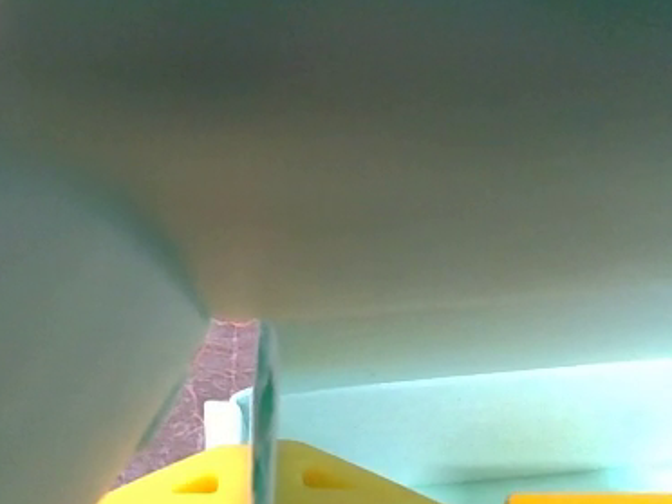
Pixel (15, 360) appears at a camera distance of 0.19 m.
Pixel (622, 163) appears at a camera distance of 0.29 m.
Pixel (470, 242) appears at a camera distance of 0.24 m.
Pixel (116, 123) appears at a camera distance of 0.27 m.
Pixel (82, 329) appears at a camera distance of 0.20 m.
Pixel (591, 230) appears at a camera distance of 0.26 m.
